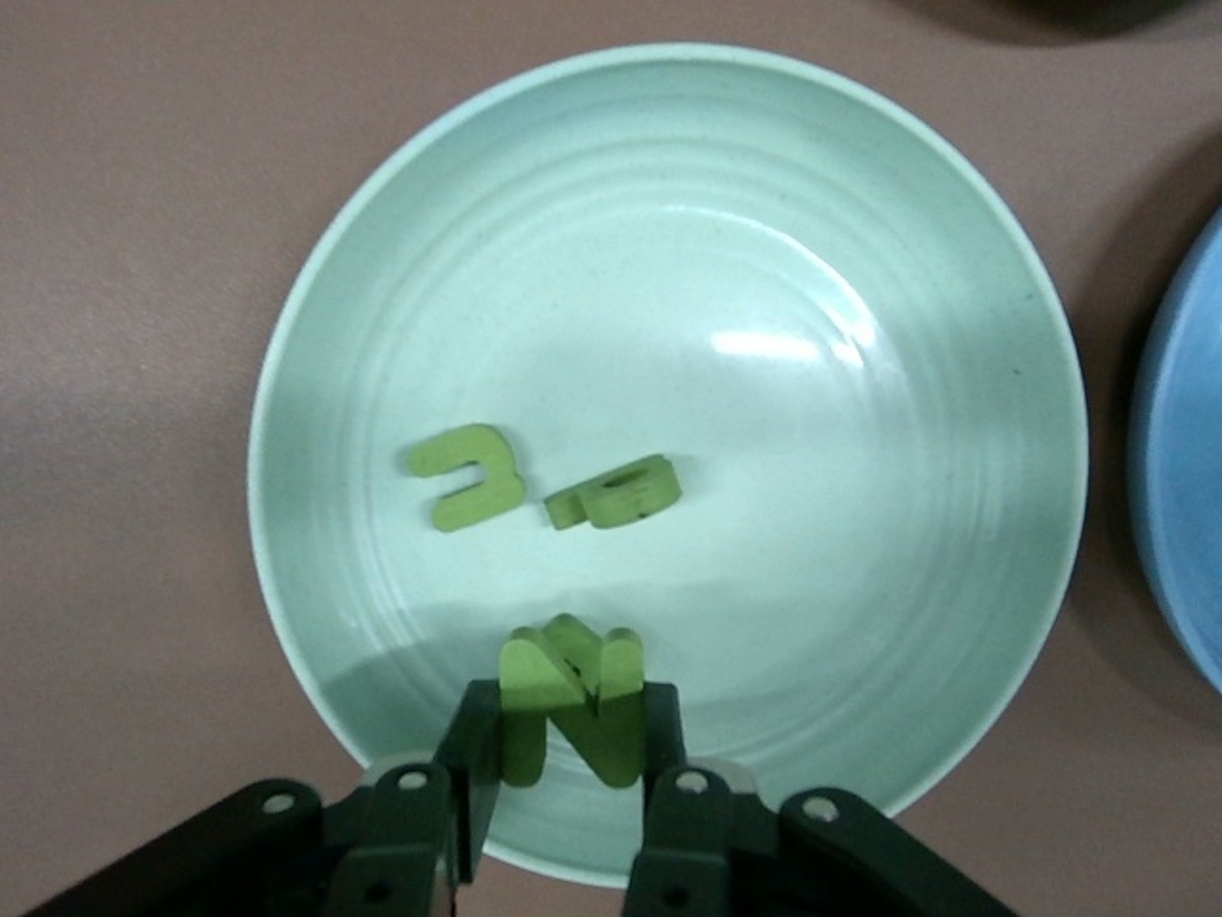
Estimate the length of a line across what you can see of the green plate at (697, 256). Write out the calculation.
Actual size ~ 19.4 cm
Opposite edges: (261, 375), (1086, 459)
Size in pixels = sqrt((1086 - 261)**2 + (459 - 375)**2) = 829 px
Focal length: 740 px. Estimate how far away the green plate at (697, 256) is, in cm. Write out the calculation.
Depth = focal length * actual size / size in pixels = 740 * 19.4 / 829 = 17.3 cm
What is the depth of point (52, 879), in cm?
19.2
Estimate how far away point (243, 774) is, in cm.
19.5
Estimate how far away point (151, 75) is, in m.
0.17
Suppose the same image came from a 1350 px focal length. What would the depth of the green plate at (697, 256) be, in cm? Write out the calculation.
Depth = focal length * actual size / size in pixels = 1350 * 19.4 / 829 = 31.6 cm
